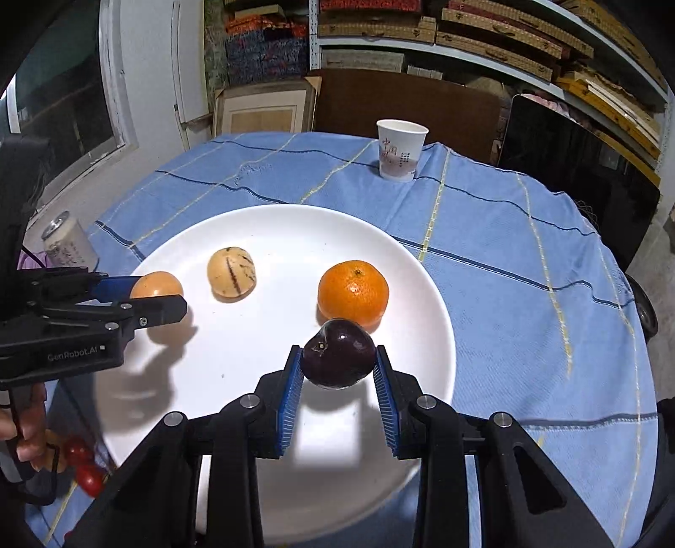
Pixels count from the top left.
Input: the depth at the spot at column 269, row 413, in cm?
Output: 7.1 cm
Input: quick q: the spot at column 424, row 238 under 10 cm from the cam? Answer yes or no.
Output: no
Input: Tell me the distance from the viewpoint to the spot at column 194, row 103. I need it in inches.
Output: 40.4 in
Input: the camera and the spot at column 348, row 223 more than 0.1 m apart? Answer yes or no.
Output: yes
